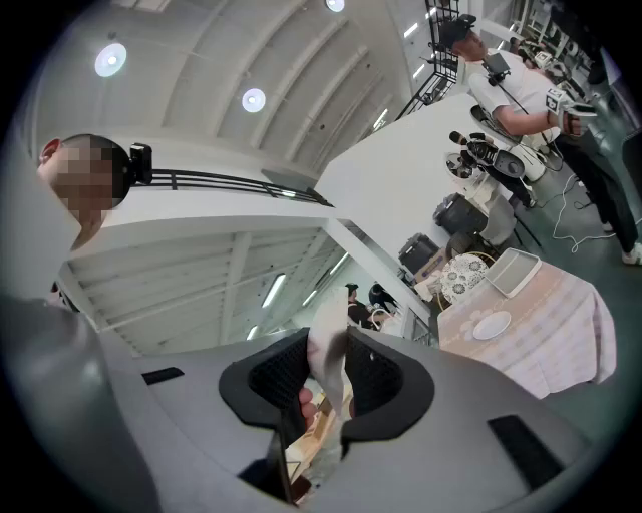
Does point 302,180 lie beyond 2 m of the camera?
Yes
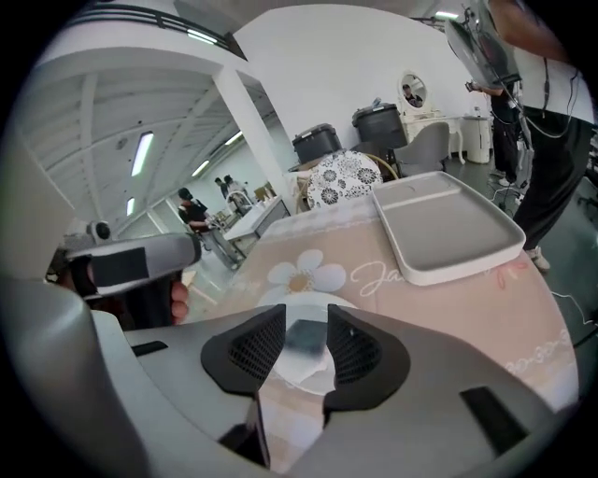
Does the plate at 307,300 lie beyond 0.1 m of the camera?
Yes
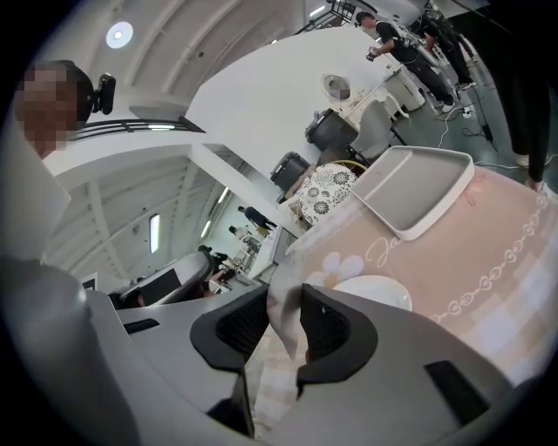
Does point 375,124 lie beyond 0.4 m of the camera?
Yes
